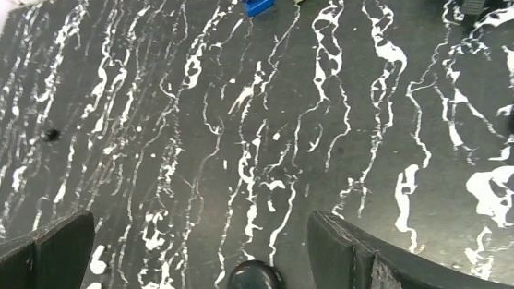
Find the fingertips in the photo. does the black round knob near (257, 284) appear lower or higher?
lower
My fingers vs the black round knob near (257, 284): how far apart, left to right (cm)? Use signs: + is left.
-4.0
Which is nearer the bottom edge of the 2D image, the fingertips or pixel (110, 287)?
pixel (110, 287)
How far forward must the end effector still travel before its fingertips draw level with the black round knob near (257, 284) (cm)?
3.8
